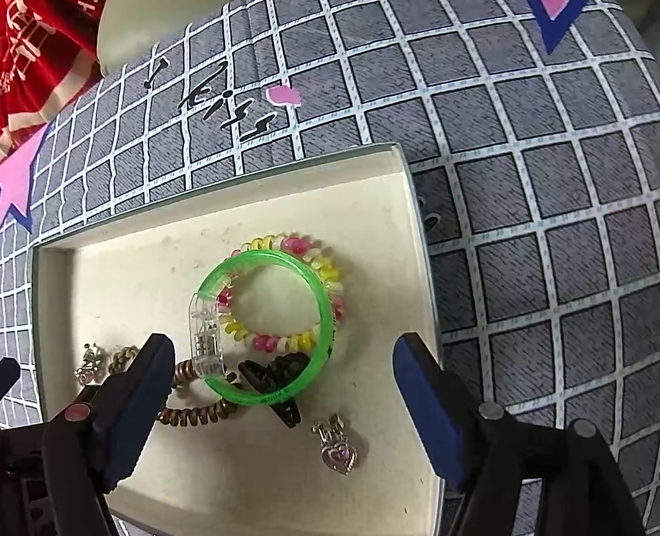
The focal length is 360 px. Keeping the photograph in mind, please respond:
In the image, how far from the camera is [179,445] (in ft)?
0.65

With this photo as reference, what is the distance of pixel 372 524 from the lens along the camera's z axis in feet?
0.53

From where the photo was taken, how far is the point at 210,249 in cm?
20.3

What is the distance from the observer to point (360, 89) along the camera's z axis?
0.19 m

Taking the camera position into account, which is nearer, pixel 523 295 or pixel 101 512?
pixel 101 512

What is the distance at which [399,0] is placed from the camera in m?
0.18

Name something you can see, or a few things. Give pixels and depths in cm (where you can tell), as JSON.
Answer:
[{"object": "green bangle", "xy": [268, 320]}, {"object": "black clip", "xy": [278, 386], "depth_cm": 16.7}, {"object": "heart pendant", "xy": [339, 449], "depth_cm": 16.8}]

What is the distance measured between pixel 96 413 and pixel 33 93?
91.3 cm

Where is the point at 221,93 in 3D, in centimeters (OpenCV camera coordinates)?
(-7.1, -11.7, 21.3)

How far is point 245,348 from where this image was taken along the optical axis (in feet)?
0.62

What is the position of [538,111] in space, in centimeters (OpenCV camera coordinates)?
(11.7, -8.2, 16.0)

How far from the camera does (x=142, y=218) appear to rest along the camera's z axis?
0.20 m

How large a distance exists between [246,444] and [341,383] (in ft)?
0.23

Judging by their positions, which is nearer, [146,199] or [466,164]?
[466,164]

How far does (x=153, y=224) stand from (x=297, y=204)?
0.10 metres

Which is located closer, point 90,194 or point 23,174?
point 90,194

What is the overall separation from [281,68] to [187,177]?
0.312ft

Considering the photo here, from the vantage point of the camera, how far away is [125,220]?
198mm
